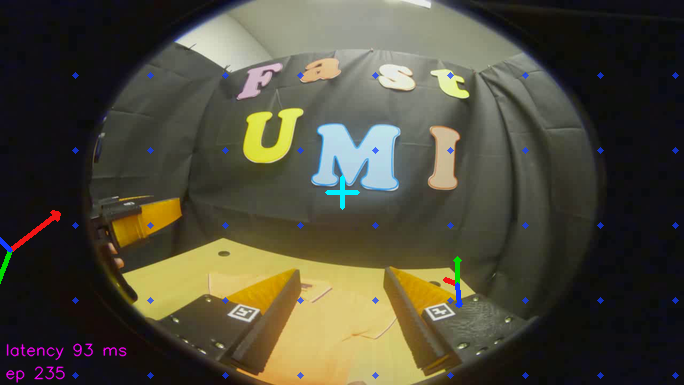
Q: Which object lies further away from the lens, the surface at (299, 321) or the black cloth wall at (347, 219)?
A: The black cloth wall at (347, 219)
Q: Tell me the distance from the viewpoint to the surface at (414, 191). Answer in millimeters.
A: 622 mm
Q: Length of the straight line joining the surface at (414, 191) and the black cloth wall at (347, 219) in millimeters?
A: 288 mm
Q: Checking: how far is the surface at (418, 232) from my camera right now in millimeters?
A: 621 mm
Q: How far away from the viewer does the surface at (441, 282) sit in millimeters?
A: 471 mm
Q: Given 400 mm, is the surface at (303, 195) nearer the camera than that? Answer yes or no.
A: No
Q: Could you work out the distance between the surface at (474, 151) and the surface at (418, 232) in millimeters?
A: 488 mm
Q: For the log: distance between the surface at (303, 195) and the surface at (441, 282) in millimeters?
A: 656 mm
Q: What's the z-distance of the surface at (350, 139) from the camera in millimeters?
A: 660 mm
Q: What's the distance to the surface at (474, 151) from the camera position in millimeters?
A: 571 mm
